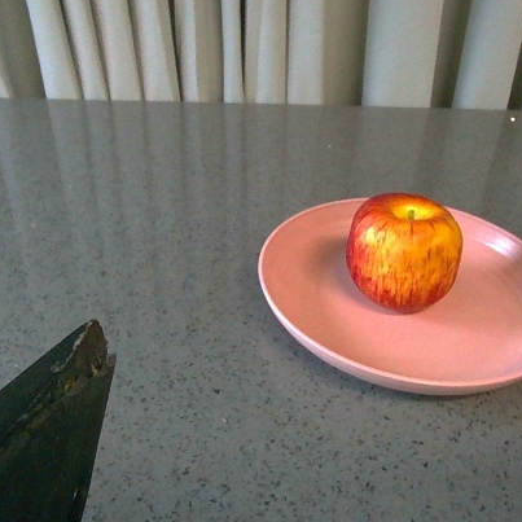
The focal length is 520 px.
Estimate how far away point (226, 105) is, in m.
0.72
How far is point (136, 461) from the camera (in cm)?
24.1
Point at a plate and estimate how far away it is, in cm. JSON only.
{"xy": [473, 343], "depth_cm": 30.9}
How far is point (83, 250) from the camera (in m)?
0.40
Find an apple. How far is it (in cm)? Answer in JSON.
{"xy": [404, 246], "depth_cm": 29.9}
